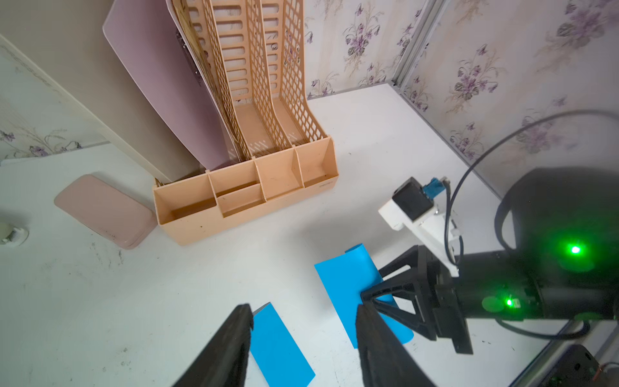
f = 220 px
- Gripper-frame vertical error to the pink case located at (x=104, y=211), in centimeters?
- Down 10.9 centimeters.
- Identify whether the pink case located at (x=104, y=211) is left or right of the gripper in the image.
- Left.
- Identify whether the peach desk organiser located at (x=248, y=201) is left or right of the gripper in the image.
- Left.
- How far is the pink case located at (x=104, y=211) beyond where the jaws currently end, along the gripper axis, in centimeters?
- 25.6 centimeters.
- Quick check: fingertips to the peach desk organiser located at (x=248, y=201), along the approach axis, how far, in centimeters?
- 29.5 centimeters.
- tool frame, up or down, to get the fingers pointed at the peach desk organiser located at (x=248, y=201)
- Down.
